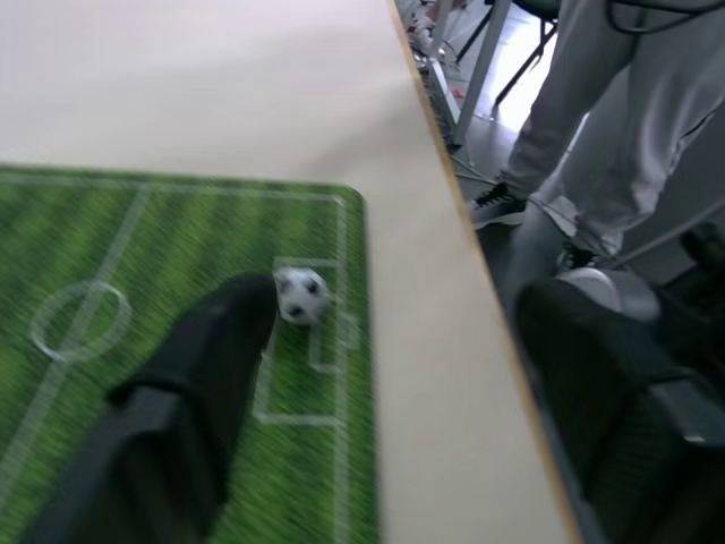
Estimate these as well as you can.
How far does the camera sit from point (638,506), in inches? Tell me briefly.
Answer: The distance from the camera to point (638,506) is 2.7 in.
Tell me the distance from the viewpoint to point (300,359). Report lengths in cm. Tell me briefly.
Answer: The distance between the lens and point (300,359) is 18.0 cm.
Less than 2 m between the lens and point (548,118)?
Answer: yes
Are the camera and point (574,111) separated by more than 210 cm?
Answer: no
